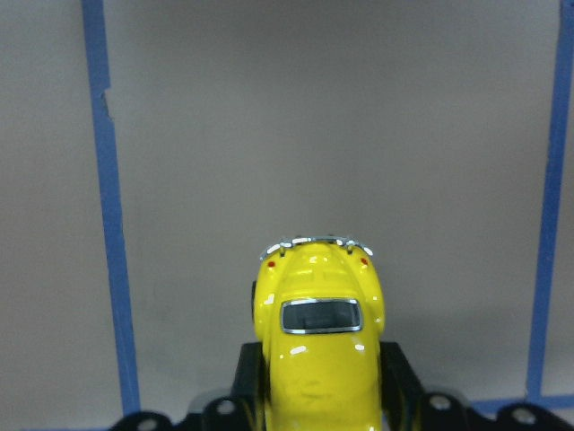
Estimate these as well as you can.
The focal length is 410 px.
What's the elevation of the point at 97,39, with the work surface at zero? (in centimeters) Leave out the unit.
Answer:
0.0
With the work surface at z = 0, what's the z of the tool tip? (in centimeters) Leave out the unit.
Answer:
7.0
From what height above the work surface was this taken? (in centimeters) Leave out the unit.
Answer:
21.6
